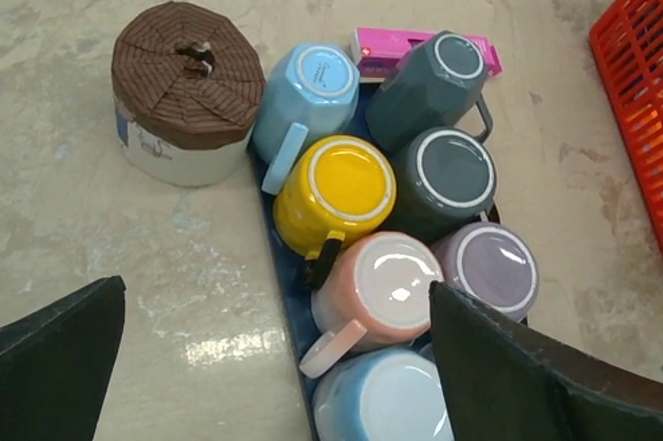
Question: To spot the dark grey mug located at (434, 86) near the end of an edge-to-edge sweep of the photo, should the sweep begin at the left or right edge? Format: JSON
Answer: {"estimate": "left"}

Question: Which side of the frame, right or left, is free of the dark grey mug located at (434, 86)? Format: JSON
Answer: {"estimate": "left"}

